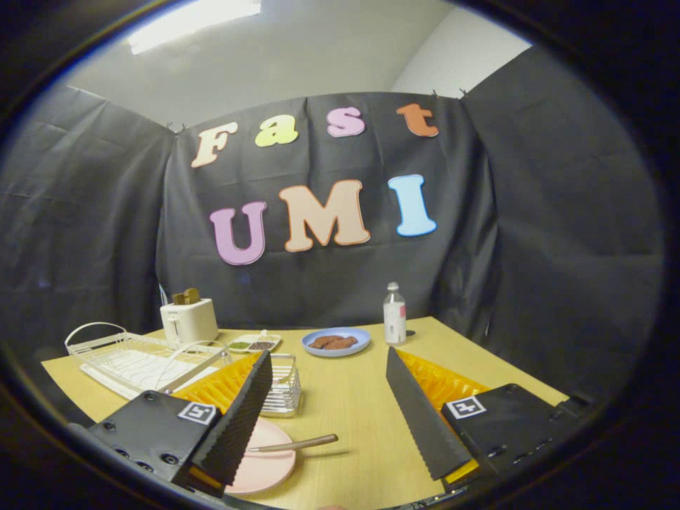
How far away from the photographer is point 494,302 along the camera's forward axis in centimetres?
81.4

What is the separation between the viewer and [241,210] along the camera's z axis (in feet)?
3.269

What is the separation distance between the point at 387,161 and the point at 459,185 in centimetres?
34.5

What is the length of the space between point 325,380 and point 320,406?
9.9 cm

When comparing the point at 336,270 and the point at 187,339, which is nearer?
the point at 187,339

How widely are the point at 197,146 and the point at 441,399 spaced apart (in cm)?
154.9

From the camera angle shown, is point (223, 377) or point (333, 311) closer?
point (223, 377)

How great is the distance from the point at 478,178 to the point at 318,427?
3.728 ft

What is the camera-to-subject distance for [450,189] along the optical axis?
2.915 feet

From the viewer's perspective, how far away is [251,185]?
100.4cm

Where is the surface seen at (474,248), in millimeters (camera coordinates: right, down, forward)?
(549, -34, 837)

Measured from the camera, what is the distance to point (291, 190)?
3.239ft

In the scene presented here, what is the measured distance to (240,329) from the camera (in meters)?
0.956

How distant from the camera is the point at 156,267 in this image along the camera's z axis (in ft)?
2.982

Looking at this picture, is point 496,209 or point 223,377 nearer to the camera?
point 223,377

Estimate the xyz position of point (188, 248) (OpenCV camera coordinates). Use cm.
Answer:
(-74.8, -4.6, 97.0)

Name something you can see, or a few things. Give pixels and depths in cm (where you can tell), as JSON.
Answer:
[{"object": "wire basket", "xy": [283, 386]}, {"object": "white dish rack", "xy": [138, 361]}, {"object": "table", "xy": [354, 404], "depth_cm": 32.4}, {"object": "pink plate", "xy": [266, 464]}, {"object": "clear bottle", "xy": [394, 314]}, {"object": "white toaster", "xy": [188, 319], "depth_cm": 54.5}]

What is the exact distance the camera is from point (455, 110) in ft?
2.919
